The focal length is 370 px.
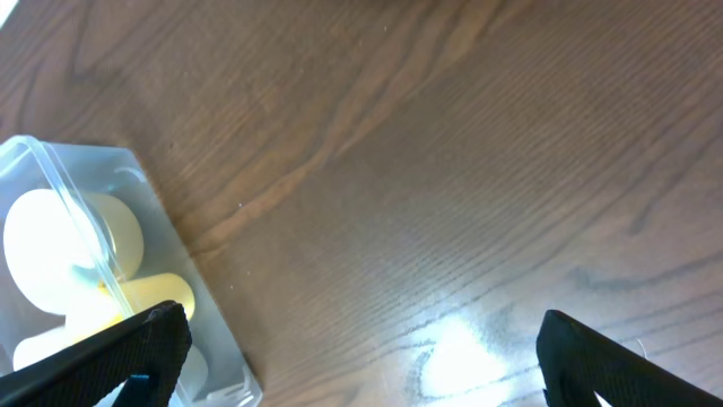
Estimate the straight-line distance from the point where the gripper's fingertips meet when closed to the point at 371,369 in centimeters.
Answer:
27.3

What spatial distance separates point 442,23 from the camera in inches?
10.89

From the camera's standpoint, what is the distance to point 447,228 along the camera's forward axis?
30.0 cm

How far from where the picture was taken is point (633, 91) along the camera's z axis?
25.1 cm

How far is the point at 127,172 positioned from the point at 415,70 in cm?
29.8

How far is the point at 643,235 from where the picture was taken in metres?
0.262

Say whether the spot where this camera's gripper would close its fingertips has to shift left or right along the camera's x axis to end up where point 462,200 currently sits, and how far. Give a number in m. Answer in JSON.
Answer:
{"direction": "right", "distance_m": 0.084}

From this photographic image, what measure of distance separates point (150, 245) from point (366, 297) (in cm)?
22.1

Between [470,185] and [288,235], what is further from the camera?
[288,235]

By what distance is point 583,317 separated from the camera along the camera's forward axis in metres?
0.282

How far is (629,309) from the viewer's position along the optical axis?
27.2 cm

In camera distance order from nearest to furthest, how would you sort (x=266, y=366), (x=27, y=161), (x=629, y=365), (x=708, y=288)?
(x=629, y=365) < (x=708, y=288) < (x=27, y=161) < (x=266, y=366)

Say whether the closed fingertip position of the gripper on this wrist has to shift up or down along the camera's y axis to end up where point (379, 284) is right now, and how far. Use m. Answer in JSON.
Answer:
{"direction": "down", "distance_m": 0.038}

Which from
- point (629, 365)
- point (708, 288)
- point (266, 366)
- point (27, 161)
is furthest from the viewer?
point (266, 366)

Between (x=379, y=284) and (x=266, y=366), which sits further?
(x=266, y=366)

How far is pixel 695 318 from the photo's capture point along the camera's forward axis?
26.1cm

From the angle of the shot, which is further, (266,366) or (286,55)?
(266,366)

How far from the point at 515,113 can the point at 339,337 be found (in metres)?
0.246

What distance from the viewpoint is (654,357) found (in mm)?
273

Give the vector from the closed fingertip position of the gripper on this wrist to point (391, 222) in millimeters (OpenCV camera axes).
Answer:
(28, -18, 217)

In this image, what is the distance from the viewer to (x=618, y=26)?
0.247 metres

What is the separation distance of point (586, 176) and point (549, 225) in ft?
0.144

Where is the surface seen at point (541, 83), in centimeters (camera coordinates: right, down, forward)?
(13.4, -8.6, 26.5)

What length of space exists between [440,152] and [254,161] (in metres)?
0.167

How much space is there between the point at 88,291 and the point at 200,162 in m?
0.152

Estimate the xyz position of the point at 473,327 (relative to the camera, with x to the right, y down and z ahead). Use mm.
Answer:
(97, 105, 307)

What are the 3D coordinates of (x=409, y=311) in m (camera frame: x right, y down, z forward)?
(0.045, 0.096, 0.320)
